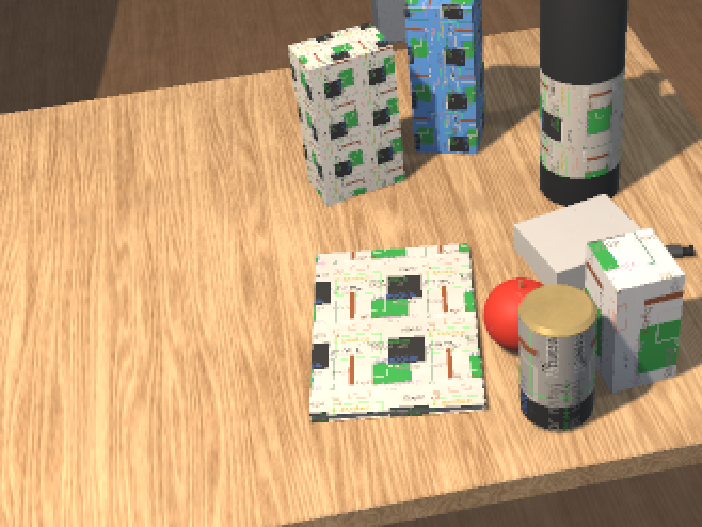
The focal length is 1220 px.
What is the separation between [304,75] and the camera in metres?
1.284

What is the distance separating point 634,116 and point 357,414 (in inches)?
22.50

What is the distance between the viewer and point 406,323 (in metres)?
1.194

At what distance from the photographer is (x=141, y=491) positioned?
107.3 centimetres

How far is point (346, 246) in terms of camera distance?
131.3 cm

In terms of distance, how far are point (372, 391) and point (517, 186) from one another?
0.357m

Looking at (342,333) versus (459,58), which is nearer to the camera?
(342,333)

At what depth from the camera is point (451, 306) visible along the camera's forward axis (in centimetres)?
120.7

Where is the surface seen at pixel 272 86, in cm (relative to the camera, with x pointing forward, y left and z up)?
(158.7, 10.2, 23.0)

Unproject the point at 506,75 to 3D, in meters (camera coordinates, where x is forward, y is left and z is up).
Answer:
(1.552, -0.199, 0.240)

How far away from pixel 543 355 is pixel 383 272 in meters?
0.280

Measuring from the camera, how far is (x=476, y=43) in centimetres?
135.8

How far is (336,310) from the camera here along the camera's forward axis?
1219 millimetres

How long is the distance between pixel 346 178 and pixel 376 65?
138mm

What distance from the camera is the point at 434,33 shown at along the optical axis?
4.366 ft

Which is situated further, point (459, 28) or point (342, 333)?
point (459, 28)
